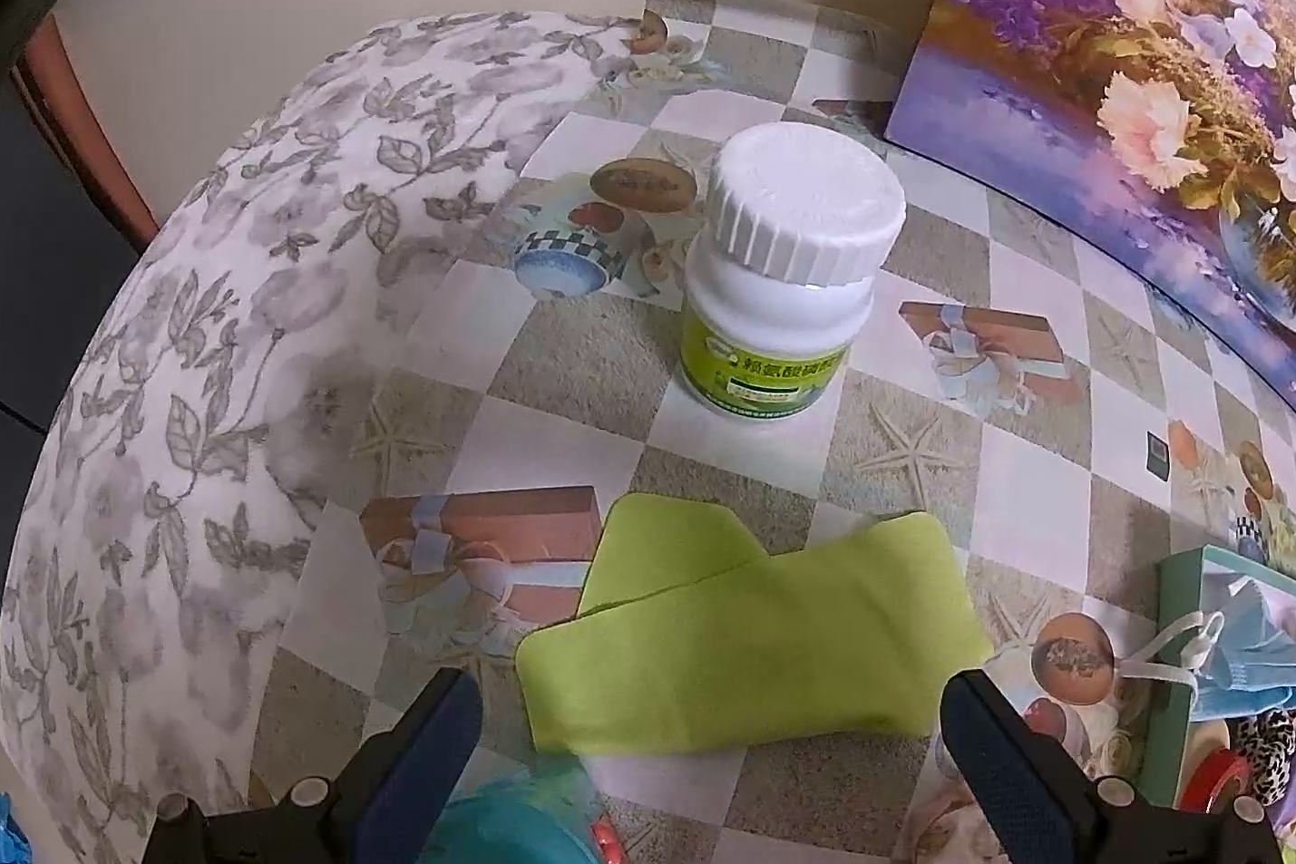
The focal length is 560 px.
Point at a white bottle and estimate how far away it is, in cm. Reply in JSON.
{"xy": [803, 209], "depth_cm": 11.5}
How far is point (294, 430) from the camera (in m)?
0.192
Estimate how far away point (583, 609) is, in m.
0.185
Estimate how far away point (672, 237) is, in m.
0.233
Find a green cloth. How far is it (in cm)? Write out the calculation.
Position in the image: (848, 635)
Edges: (751, 536), (755, 742)
Span in the image = √((755 - 751)² + (742 - 536)²) = 206 px
True span ≈ 7.2 cm
Distance from the camera = focal length · true span / span in the image = 560 · 7.2 / 206 = 19.6 cm
